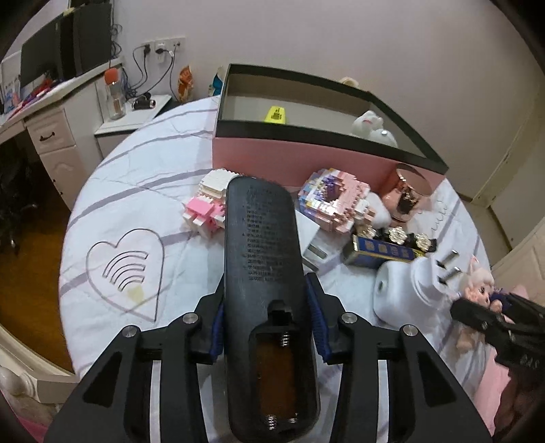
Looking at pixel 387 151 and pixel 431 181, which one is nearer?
pixel 387 151

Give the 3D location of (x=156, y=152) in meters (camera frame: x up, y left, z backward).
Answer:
(0.074, 0.115, -0.186)

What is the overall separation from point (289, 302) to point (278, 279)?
1.2cm

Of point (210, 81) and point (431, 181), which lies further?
point (210, 81)

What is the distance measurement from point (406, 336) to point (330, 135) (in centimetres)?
14.7

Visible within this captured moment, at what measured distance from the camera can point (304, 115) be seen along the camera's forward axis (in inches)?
11.43

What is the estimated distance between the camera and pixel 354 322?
7.3 cm

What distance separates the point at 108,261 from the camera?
0.113 meters

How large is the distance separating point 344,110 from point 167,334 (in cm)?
42.8

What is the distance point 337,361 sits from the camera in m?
0.065

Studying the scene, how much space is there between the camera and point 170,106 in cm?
88.4

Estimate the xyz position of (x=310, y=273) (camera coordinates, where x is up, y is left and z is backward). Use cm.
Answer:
(-2.7, -2.4, -11.2)

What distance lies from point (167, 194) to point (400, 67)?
1.449 metres

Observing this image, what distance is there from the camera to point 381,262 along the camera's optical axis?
0.470ft

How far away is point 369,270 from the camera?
150 mm

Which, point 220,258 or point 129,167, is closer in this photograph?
point 220,258

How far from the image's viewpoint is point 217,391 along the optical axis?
0.084 m

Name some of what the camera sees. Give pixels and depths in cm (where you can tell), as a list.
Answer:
- black remote control [264,259]: 10.2 cm
- desk [51,116]
